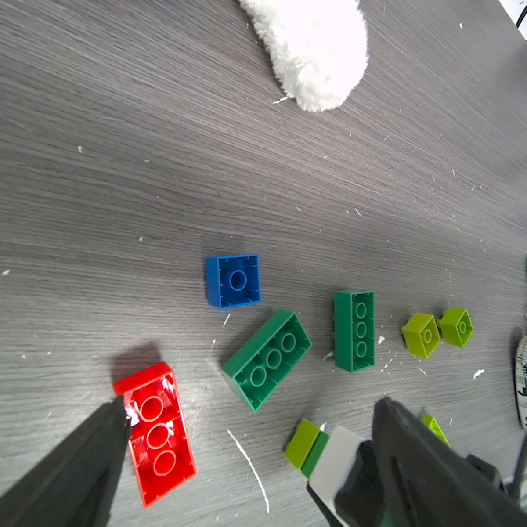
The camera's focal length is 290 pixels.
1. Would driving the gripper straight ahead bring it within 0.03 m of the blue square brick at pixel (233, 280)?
Yep.
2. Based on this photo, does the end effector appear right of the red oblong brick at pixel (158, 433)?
Yep.
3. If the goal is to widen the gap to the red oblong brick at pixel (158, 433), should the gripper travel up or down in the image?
Up.
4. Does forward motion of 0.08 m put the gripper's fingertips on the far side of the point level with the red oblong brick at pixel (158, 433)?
Yep.
